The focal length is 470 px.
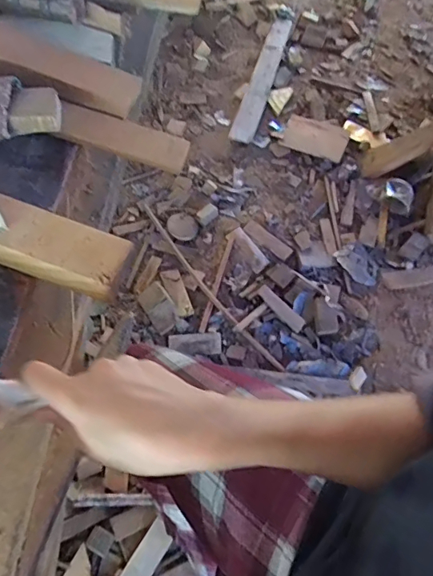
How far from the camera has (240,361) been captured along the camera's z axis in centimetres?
111.4

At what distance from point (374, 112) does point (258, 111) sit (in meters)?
0.389

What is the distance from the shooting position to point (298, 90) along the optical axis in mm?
1574

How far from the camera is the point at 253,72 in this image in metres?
1.599

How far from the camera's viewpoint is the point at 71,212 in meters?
0.536

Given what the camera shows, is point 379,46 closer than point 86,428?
No

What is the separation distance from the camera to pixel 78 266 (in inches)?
14.17

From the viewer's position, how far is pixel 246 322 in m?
1.153

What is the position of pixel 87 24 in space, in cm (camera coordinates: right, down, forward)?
(-14.0, -28.7, 50.1)

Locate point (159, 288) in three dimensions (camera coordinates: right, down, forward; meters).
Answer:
(-0.141, 0.000, 1.164)

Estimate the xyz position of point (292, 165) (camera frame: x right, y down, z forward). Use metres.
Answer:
(0.228, -0.370, 1.410)

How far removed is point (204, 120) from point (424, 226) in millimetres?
733

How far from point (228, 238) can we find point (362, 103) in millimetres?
737

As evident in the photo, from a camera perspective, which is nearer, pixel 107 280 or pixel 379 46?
pixel 107 280

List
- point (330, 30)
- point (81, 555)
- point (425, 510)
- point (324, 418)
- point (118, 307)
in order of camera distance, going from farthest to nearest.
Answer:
point (330, 30) → point (118, 307) → point (81, 555) → point (324, 418) → point (425, 510)

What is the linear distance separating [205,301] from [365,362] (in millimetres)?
412

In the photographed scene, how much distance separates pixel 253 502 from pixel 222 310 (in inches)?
28.22

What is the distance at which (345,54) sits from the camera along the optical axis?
5.632 ft

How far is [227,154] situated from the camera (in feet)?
4.620

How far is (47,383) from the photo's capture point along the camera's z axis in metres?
0.311

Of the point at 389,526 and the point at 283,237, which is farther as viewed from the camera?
the point at 283,237

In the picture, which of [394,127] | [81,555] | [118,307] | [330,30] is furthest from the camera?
[330,30]

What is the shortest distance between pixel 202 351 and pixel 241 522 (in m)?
0.668
